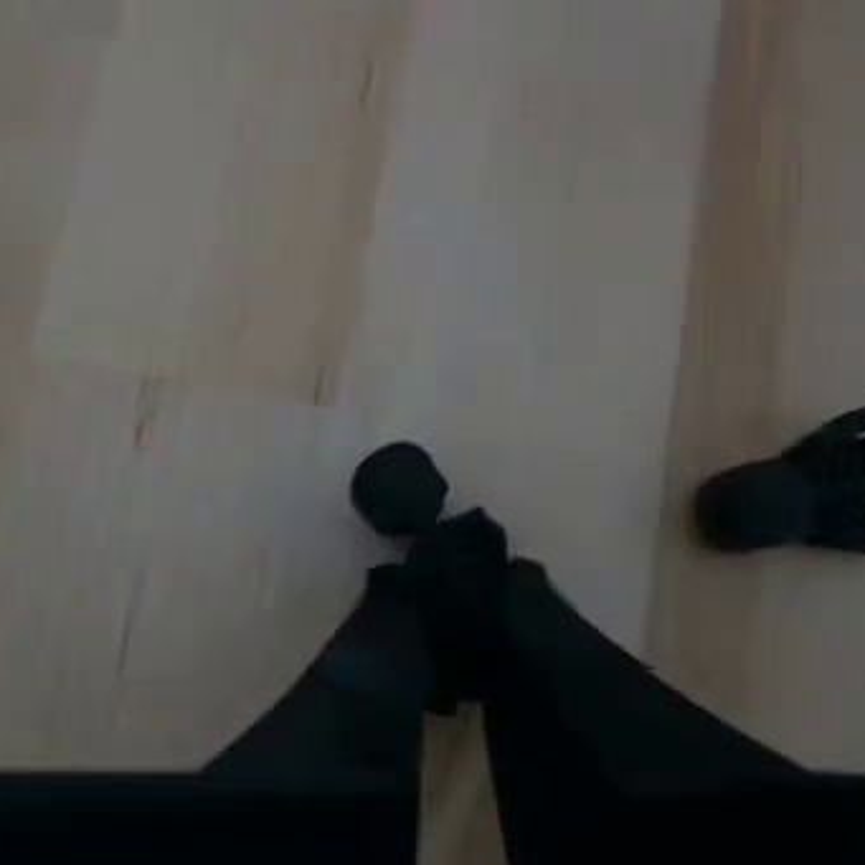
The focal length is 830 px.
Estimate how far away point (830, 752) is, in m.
0.099
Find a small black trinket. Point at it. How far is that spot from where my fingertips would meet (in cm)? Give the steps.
Where the fingertips would meet: at (439, 600), depth: about 10.9 cm
Small black trinket: at (407, 483), depth: about 10.0 cm
Ahead = object depth - fingertip depth = 10.0 - 10.9 = -0.9 cm
Right of the fingertips: about -0.5 cm
Down from the fingertips: about -1.6 cm
Distance = sqrt(ahead^2 + right^2 + down^2) = sqrt((-0.9)^2 + (-0.5)^2 + (-1.6)^2) = 1.9 cm
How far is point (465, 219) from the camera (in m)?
0.110
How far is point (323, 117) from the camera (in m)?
0.112
